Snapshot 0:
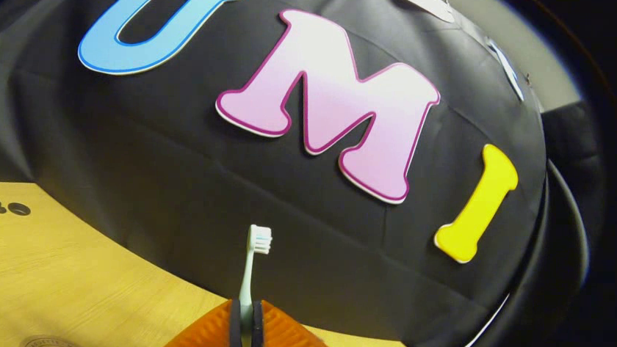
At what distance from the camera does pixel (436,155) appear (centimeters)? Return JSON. {"estimate_cm": 42.3}
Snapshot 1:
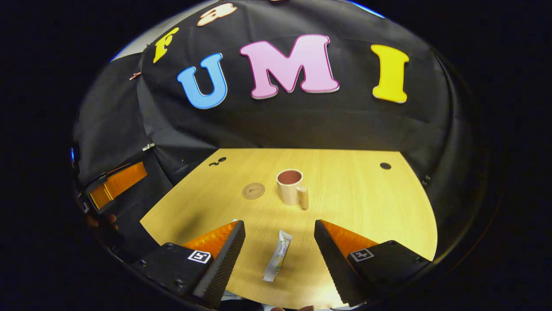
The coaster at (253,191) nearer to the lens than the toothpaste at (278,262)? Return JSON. {"estimate": false}
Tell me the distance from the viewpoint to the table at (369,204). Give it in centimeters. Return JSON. {"estimate_cm": 33.2}
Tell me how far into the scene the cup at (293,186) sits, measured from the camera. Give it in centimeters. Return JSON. {"estimate_cm": 36.4}
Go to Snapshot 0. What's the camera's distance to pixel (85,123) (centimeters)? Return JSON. {"estimate_cm": 28.0}
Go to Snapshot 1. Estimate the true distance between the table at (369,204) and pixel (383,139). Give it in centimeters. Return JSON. {"estimate_cm": 39.3}
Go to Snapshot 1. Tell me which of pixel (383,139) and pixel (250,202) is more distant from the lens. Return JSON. {"estimate": "pixel (383,139)"}
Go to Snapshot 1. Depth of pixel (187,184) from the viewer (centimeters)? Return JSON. {"estimate_cm": 61.6}
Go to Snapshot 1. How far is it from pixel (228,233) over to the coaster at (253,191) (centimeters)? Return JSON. {"estimate_cm": 40.7}
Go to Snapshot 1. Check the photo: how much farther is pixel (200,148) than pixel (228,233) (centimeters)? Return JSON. {"estimate_cm": 80.8}
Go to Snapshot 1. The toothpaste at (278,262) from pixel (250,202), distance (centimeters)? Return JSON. {"estimate_cm": 25.4}
